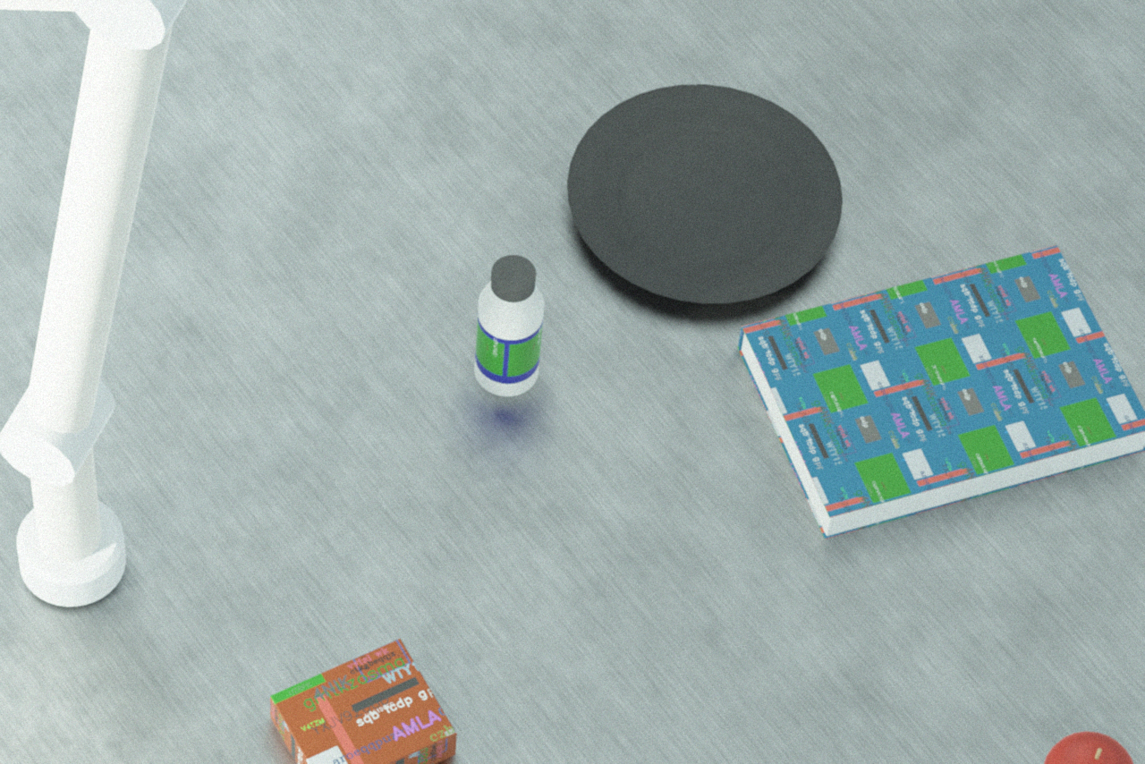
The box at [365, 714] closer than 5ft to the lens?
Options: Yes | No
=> No
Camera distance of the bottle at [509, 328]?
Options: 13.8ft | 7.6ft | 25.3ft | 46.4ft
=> 7.6ft
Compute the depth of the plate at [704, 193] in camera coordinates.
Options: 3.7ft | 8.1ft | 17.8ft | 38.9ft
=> 8.1ft
